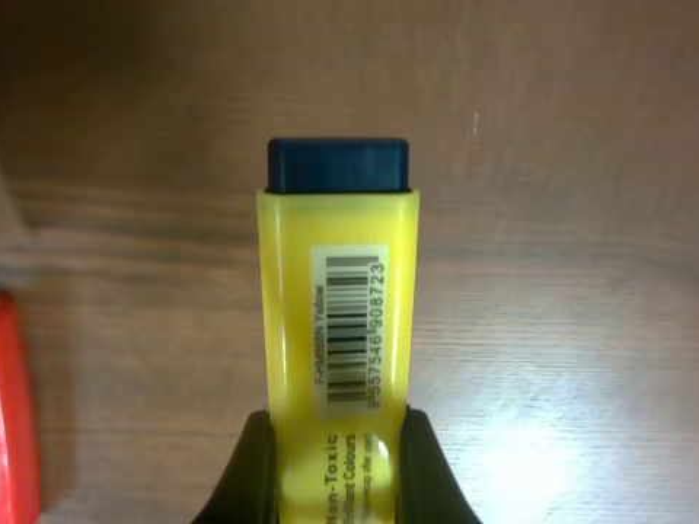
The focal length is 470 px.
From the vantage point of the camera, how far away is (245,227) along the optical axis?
18.7 centimetres

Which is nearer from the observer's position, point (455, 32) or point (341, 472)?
point (341, 472)

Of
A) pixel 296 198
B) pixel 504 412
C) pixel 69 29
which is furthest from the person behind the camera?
pixel 504 412

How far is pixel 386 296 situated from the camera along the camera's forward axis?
0.254 ft

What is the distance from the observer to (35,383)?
192 mm

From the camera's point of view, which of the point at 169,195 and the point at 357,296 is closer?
the point at 357,296

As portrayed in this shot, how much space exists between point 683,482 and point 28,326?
11.79 inches

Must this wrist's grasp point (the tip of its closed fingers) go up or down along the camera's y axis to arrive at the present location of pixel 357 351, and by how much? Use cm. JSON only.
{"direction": "up", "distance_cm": 2.0}

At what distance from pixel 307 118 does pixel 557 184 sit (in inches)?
4.09

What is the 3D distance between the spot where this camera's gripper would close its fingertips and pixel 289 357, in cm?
2.6

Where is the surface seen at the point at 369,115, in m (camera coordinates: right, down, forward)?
(0.008, -0.057, 0.183)

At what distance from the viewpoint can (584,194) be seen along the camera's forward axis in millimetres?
195

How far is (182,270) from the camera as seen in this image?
7.41 inches

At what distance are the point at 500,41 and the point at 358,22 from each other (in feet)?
0.18

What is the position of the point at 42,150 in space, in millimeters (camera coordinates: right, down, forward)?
(-117, -43, 176)

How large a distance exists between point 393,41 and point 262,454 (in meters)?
0.16

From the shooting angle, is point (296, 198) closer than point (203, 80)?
Yes

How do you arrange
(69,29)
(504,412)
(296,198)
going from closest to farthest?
(296,198), (69,29), (504,412)

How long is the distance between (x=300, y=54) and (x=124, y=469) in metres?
0.19

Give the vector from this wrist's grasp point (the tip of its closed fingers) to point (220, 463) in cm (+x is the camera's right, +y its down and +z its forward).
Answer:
(-5.4, 5.4, 11.0)

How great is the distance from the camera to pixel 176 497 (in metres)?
0.21

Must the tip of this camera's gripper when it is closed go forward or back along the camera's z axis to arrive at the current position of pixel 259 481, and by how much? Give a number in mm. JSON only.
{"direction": "back", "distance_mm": 30}

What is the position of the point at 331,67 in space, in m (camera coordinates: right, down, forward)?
(-0.007, -0.074, 0.179)

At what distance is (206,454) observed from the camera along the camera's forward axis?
0.668 feet

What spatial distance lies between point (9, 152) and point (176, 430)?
0.424 feet

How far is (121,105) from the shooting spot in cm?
17.5

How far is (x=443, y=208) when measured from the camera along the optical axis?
192 mm
